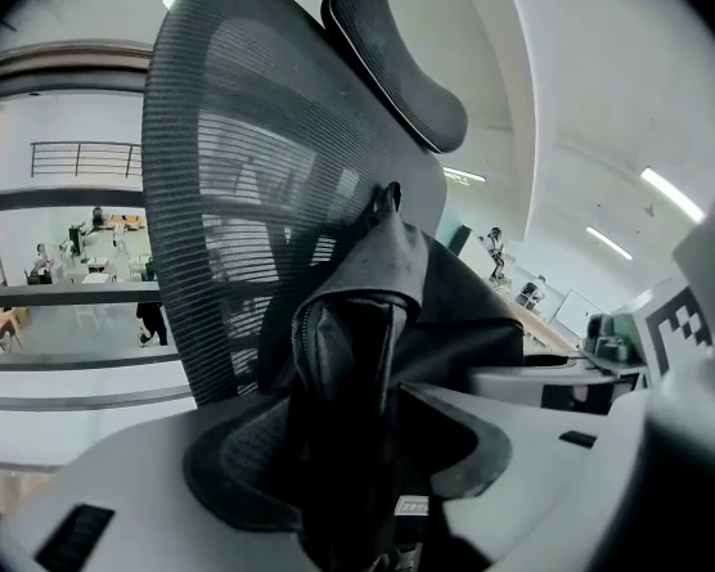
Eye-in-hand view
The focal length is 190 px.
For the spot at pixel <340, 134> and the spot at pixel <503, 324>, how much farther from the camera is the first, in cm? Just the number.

3.0

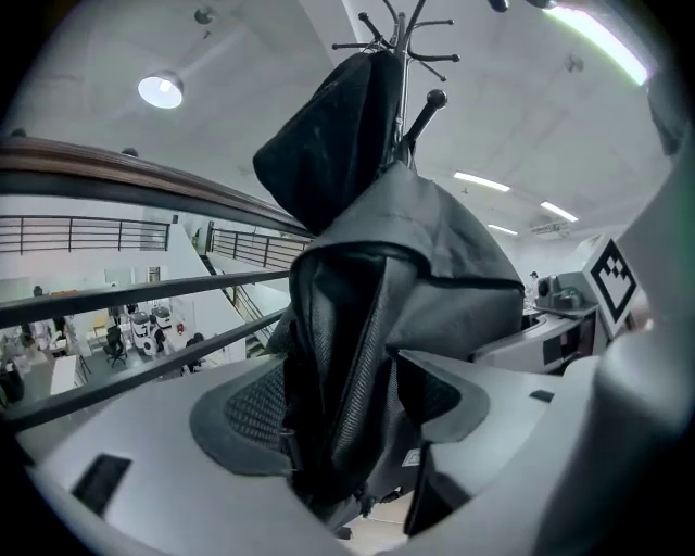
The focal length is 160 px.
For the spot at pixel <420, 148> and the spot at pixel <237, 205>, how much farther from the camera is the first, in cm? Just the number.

244.8

